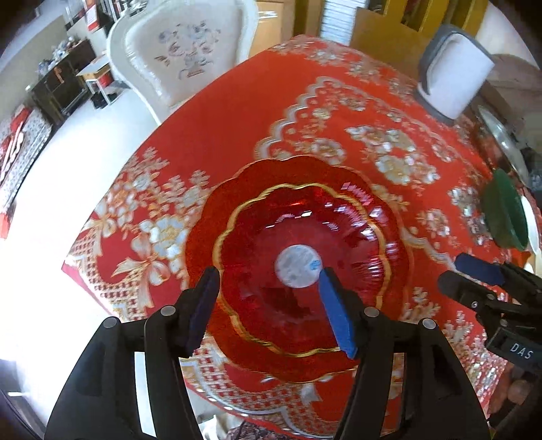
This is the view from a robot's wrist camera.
Quick one: depth of the surface at (411, 123)?
12 inches
The surface at (192, 106) or the surface at (265, 339): which one is farther away from the camera?
the surface at (192, 106)
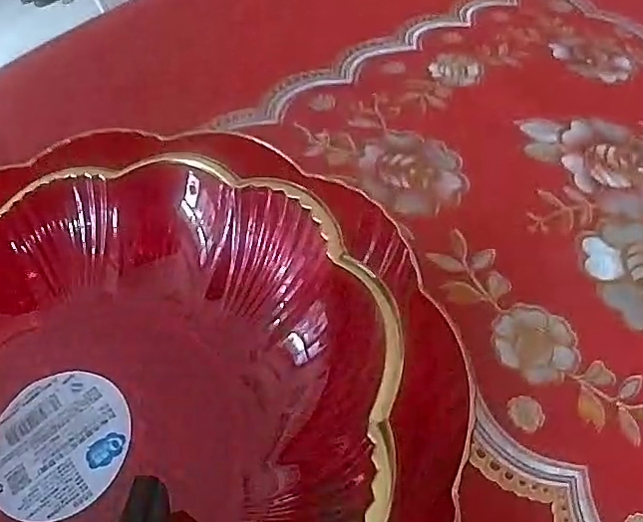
Quick one: depth of the surface at (130, 346)?
6 inches
The surface at (351, 72) or the surface at (114, 215): which one is farther away from the camera?
the surface at (351, 72)
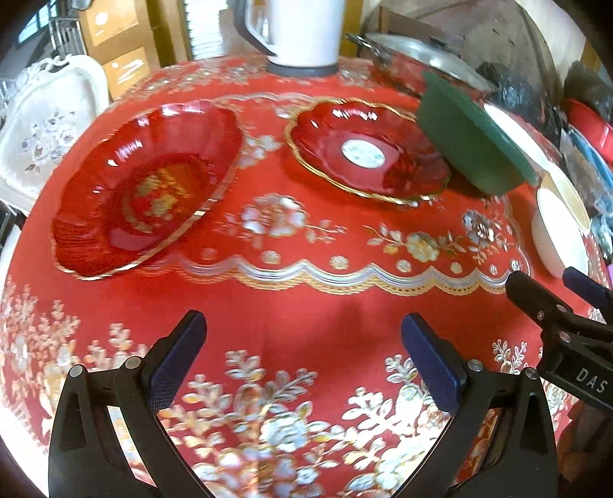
Quick one: depth of the surface at (281, 168)?
8 inches
The surface at (345, 172) or the surface at (353, 444): which one is farther away from the camera?
the surface at (345, 172)
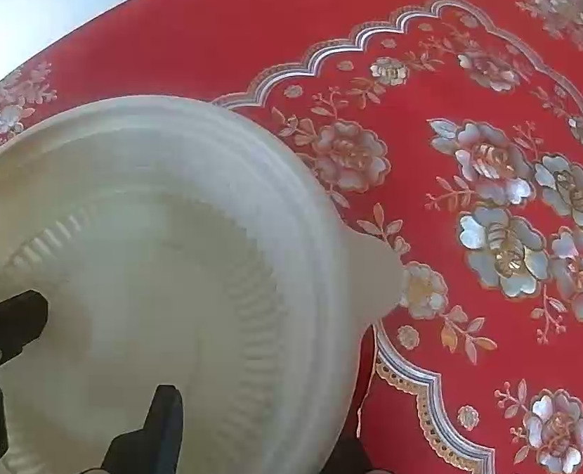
Quick one: depth of the surface at (33, 263)?
6 inches
The surface at (566, 44) or the surface at (312, 143): which one is farther away from the camera?
the surface at (566, 44)
